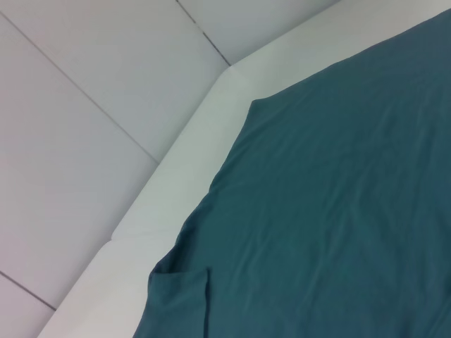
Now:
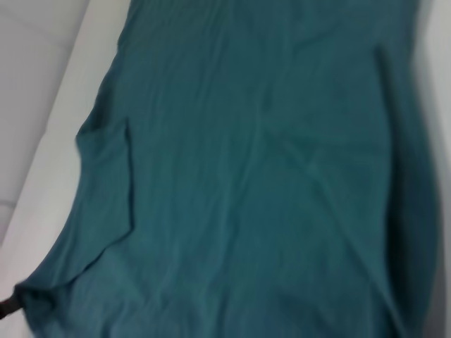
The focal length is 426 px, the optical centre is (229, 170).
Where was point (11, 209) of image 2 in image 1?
[51, 311]
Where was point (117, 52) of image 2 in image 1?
[209, 191]
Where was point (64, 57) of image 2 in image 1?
[149, 169]
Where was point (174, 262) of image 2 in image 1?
out of view
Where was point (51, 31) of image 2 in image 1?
[145, 144]
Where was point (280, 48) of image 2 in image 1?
[425, 279]
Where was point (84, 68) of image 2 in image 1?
[169, 190]
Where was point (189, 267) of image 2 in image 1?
out of view
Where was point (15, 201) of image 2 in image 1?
[55, 306]
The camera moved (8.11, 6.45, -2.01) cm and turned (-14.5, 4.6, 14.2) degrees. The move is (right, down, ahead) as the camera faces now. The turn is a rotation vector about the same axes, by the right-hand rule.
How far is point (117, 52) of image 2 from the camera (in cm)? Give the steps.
Match in image 1: (209, 191)
Lens distortion: small
With the camera's turn undone = (209, 191) rotated by (14.5, -4.6, -14.2) degrees = (166, 92)
Parallax in x = 166 - 117 = 49 px
Pixels from centre = 166 - 229 = -63 px
Depth = (focal length × move right - pixels from centre × move ahead) / parallax = (426 × 8.11 - (-63) × (-2.01)) / 49 = (3454.86 - 126.63) / 49 = 3328.23 / 49 = 67.9 cm
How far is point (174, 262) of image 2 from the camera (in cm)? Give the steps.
Match in image 1: out of view, so can't triangulate
Estimated depth ≈ 35.4 cm
